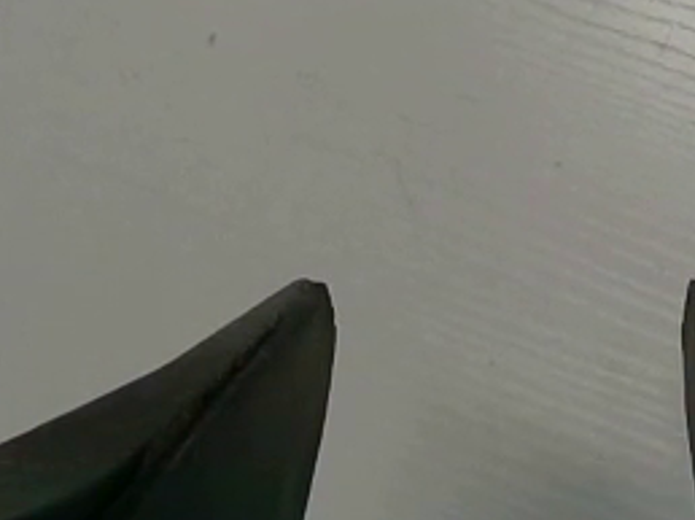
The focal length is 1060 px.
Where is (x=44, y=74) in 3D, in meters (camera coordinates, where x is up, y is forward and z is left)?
(0.049, 0.293, 0.078)

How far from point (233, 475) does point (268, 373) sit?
1.5cm

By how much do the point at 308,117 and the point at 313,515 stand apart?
3.62 inches

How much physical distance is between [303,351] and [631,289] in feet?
0.328

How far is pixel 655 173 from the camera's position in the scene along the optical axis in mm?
213

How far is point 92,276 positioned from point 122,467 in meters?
0.199

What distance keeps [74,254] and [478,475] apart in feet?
0.396

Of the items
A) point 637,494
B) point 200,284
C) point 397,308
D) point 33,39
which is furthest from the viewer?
point 33,39

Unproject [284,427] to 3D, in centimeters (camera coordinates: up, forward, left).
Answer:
(-2.0, 13.1, 0.7)

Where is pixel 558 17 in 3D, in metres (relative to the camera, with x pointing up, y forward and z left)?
(0.053, 0.225, -0.046)

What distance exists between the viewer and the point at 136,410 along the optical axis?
10.4 centimetres

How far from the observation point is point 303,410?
0.140 metres

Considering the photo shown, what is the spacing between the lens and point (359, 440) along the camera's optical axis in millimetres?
244

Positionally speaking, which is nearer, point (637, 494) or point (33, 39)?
point (637, 494)

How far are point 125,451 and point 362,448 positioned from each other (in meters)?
0.155

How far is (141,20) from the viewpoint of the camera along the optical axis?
0.278 meters

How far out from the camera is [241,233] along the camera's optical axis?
26.2 cm

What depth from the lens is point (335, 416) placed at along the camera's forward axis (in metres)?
0.248

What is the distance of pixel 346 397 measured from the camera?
24.6 cm

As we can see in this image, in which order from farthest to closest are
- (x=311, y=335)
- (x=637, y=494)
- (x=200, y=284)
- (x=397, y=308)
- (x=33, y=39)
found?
(x=33, y=39), (x=200, y=284), (x=397, y=308), (x=637, y=494), (x=311, y=335)

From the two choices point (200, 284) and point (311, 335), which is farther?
point (200, 284)

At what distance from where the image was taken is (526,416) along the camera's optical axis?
0.225 metres

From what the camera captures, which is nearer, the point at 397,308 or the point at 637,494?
the point at 637,494
